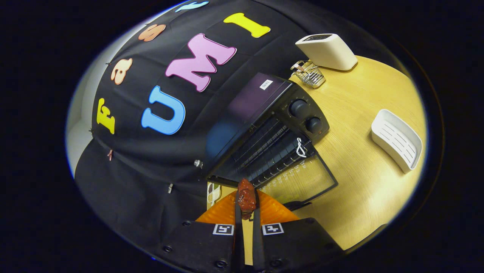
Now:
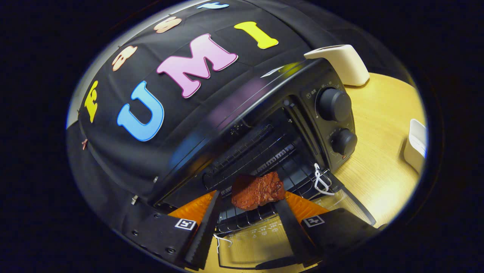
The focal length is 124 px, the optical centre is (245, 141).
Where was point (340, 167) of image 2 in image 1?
[321, 138]
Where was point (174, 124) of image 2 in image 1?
[195, 114]
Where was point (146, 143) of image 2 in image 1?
[173, 135]
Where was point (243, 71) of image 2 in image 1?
[244, 61]
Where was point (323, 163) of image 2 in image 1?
[304, 137]
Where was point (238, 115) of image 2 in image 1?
[251, 123]
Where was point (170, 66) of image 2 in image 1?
[177, 68]
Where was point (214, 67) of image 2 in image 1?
[218, 62]
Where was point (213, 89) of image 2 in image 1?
[222, 80]
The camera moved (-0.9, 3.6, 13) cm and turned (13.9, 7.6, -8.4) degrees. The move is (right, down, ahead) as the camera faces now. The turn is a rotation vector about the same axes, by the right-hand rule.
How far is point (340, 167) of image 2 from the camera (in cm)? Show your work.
Match in image 1: (321, 138)
Lens distortion: too large to triangulate
Estimated depth ≈ 16.3 cm
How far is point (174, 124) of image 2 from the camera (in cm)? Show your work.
Match in image 1: (195, 114)
Lens distortion: too large to triangulate
Estimated depth ≈ 57.1 cm
